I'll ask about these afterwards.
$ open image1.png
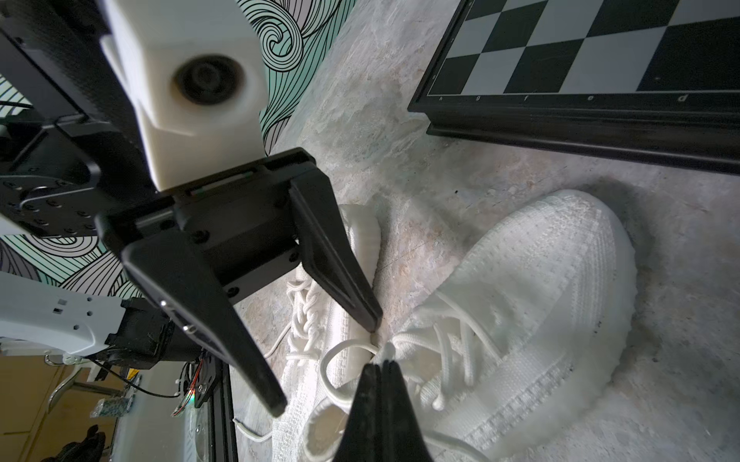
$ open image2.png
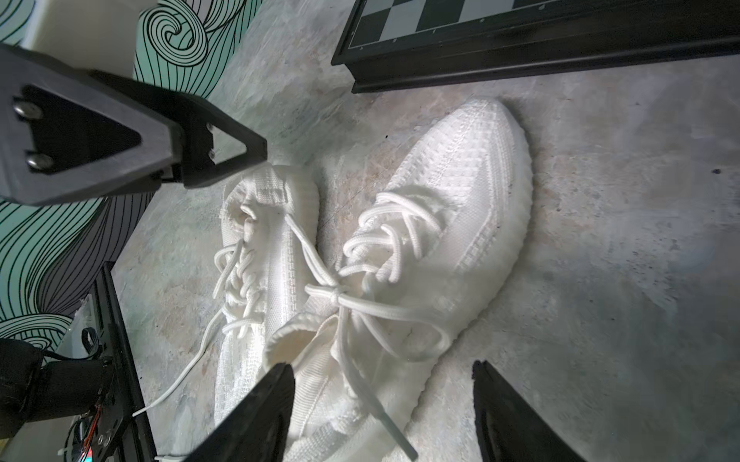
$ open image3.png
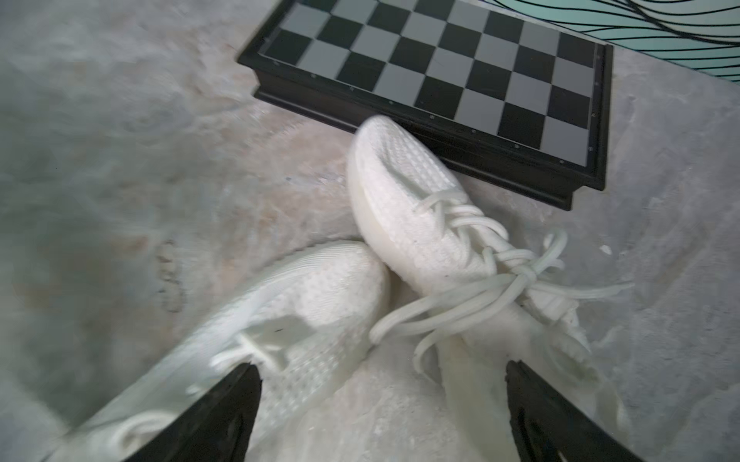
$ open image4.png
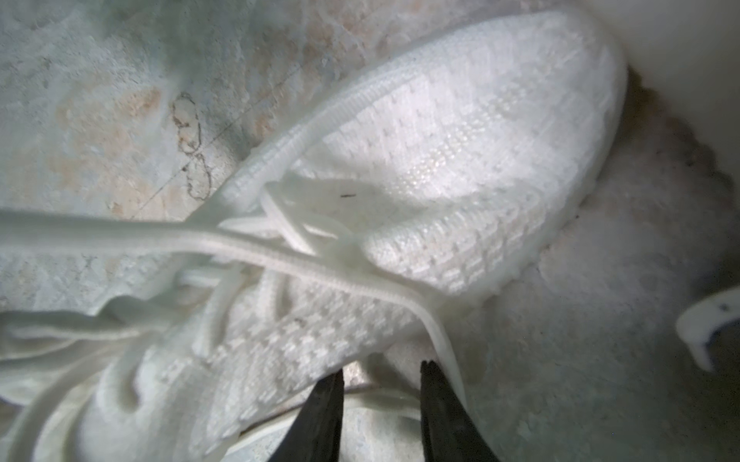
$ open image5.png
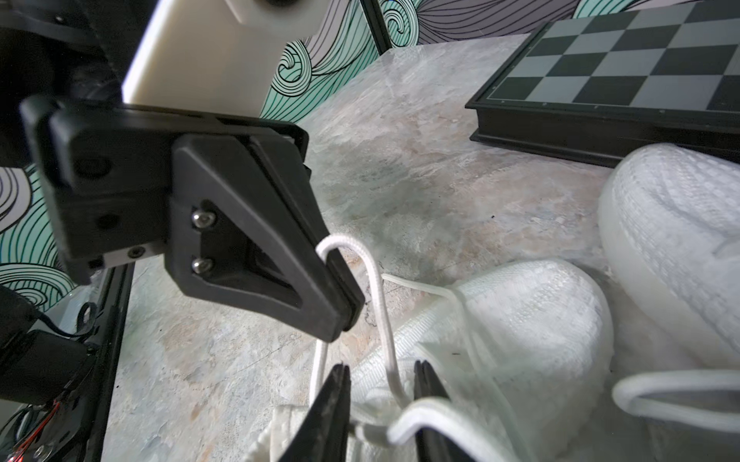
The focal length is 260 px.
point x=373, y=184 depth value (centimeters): 32.8
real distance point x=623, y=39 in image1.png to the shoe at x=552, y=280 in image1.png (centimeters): 13.1
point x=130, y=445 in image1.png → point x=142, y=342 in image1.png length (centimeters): 42.6
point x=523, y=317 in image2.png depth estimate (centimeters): 14.7
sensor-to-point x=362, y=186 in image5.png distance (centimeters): 33.7
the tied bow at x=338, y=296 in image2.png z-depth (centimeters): 12.6
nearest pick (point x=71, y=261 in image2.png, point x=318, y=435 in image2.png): point x=318, y=435 in image2.png
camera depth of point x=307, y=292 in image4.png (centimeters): 6.8
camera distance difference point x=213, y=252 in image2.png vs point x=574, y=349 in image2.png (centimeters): 21.6
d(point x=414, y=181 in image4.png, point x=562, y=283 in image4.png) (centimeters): 6.4
